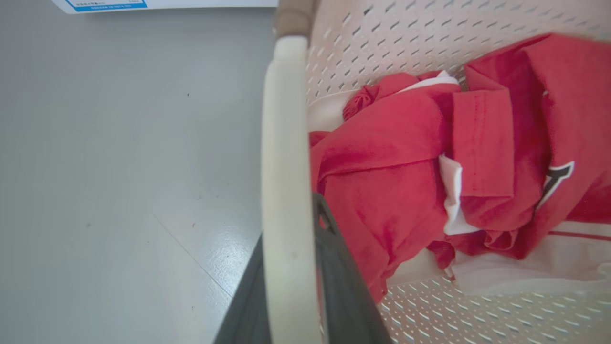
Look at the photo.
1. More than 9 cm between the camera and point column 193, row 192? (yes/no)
yes
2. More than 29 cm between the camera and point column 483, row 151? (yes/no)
no
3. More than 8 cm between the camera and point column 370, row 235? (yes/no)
yes
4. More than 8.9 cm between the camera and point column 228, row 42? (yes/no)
yes
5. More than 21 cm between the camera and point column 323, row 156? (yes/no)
no
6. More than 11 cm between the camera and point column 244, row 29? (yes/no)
yes
